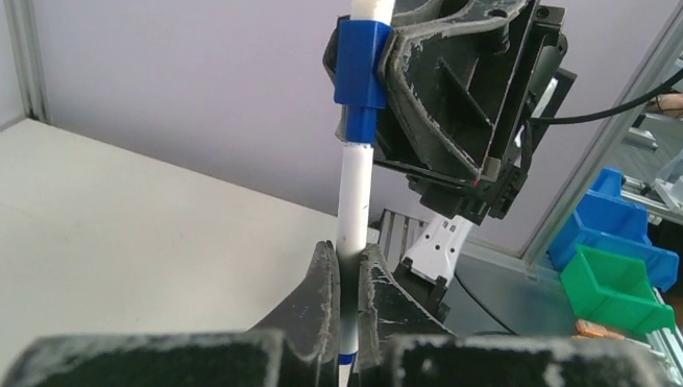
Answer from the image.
The point at (45, 210) lies at roughly 69 centimeters from the camera.
Relative to the point at (370, 104), the point at (271, 26) is further back by 62 centimeters.
The camera sees the point at (180, 312) at a depth of 60 centimeters.
